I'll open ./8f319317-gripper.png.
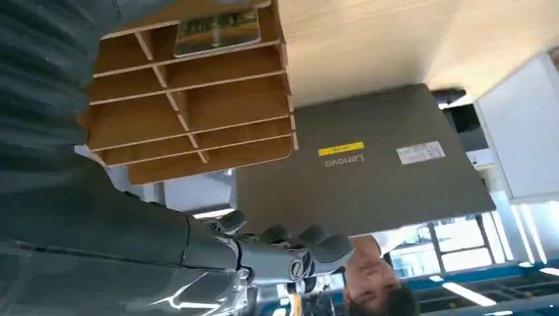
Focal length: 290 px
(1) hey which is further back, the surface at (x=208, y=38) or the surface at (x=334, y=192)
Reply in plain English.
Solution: When the surface at (x=208, y=38) and the surface at (x=334, y=192) are compared by camera distance, the farther is the surface at (x=334, y=192).
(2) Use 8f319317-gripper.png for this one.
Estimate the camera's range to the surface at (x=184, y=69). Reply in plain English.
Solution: From where the picture was taken, the surface at (x=184, y=69) is about 24.4 cm away.
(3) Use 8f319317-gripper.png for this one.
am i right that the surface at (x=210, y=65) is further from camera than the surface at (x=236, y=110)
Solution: Nope.
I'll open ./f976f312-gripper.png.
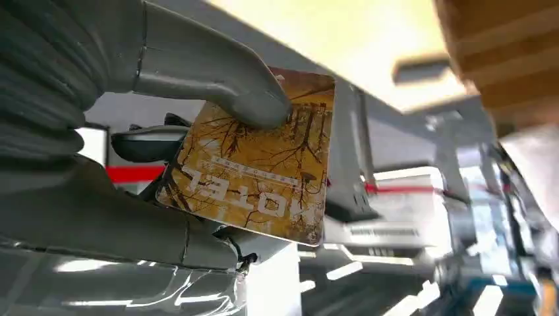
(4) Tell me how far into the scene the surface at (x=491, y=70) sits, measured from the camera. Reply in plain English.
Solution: Measured from the camera, the surface at (x=491, y=70) is 16.4 cm away.
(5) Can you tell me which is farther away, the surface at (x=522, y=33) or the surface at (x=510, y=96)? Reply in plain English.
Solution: Between the surface at (x=522, y=33) and the surface at (x=510, y=96), the greater distance from the camera belongs to the surface at (x=510, y=96).
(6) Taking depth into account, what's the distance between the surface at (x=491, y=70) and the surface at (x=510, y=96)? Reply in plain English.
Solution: The real-world distance between the surface at (x=491, y=70) and the surface at (x=510, y=96) is approximately 3.4 cm.
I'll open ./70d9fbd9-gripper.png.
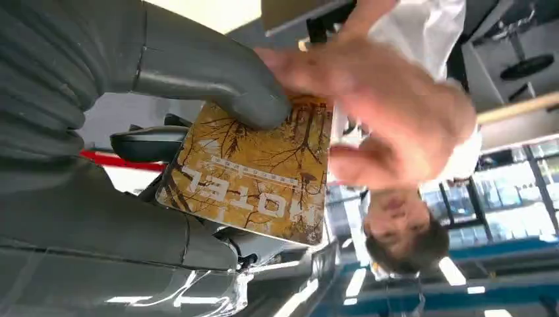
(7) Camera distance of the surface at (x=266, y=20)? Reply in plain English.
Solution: The photo places the surface at (x=266, y=20) at a depth of 26.2 cm.
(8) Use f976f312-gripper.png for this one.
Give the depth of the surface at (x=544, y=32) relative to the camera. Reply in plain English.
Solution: Measured from the camera, the surface at (x=544, y=32) is 15.1 cm away.
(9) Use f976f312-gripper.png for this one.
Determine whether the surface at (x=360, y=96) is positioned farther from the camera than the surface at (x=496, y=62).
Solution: Yep.
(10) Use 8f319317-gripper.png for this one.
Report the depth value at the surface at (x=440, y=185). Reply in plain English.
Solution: The surface at (x=440, y=185) is at a depth of 41.3 cm.
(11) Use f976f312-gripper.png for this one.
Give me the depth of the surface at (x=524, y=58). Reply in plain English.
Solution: The camera sees the surface at (x=524, y=58) at a depth of 15.6 cm.
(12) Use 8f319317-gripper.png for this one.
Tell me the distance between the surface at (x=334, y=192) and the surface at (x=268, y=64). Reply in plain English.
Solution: The segment joining the surface at (x=334, y=192) and the surface at (x=268, y=64) has a length of 24.6 cm.
